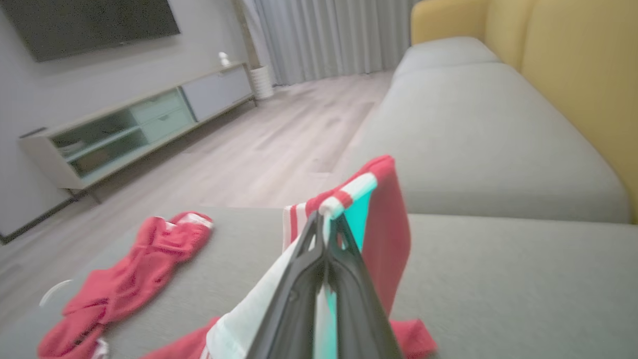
Measure how much further back point (167, 152) is relative to point (594, 303). Measure in feet. Tell me briefly.
7 feet.
What's the depth to point (176, 73)? Measure in feet. Answer in a sentence.
The depth is 8 feet.
Next, the distance between point (161, 347) and point (167, 152). Measure in feet. Tell me briefly.
Straight line: 8 feet.
Seen from the camera, which is farther off, point (416, 37) or point (161, 347)? Answer in a sentence.
Point (416, 37) is farther.
Tell me how far into the scene point (249, 67) sits, measured from the camera. Measure in feet. Tell me briefly.
Estimated at 11 feet.
Is point (565, 316) more distant from the camera than 1.7 feet? Answer yes or no.
No
If you measured straight from point (249, 67) to point (176, 73) with a ruler, what would you get? Measure in feet. Tell me briefly.
Roughly 3 feet in a straight line.
